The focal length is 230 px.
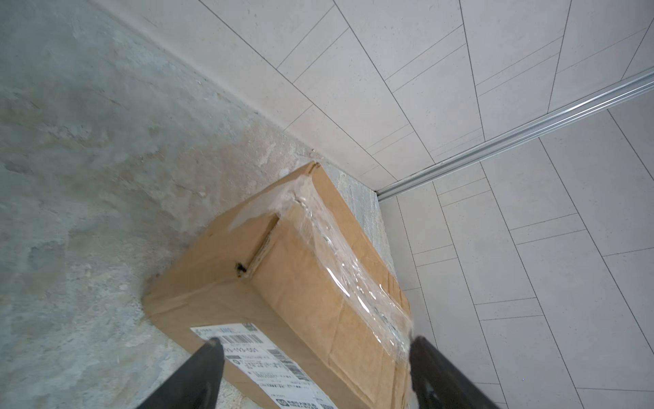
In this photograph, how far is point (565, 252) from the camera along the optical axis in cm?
53.3

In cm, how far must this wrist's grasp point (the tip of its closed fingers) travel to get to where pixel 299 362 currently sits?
6.8

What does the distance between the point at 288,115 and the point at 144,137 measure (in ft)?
0.906

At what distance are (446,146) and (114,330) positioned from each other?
754 millimetres

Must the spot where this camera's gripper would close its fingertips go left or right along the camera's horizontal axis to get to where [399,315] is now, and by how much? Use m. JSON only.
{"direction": "right", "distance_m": 0.082}

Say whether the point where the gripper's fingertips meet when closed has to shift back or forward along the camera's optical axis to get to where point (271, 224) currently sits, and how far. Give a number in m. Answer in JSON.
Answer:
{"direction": "forward", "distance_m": 0.045}

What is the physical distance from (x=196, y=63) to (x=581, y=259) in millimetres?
860

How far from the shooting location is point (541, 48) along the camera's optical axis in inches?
15.93

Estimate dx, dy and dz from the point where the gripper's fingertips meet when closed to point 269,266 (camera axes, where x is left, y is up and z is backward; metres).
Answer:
(0.025, 0.026, -0.032)

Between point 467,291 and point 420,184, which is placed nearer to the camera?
point 467,291

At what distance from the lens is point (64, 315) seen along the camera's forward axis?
16.9cm

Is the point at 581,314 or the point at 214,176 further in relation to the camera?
the point at 581,314

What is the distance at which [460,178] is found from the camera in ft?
2.277

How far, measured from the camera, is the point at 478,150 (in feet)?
2.164

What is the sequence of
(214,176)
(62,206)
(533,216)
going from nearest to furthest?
(62,206)
(214,176)
(533,216)

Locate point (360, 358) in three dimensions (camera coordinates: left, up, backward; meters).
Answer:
(-0.033, -0.096, -0.167)

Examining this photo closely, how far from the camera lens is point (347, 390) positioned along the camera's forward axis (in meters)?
0.153

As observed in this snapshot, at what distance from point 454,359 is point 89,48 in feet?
2.969

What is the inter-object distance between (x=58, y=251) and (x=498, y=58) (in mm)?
651

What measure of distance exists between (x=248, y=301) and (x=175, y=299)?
0.236 feet

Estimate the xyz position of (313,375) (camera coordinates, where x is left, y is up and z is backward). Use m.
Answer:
(0.002, -0.099, -0.154)

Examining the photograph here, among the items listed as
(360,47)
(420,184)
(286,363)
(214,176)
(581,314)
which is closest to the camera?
(286,363)

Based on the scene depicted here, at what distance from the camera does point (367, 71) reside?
0.405 m

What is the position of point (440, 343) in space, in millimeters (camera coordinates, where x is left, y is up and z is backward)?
(-360, -338, -656)

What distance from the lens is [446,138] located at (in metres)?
0.612

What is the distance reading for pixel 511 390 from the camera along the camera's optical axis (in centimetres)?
55.0

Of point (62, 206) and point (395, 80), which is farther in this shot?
point (395, 80)
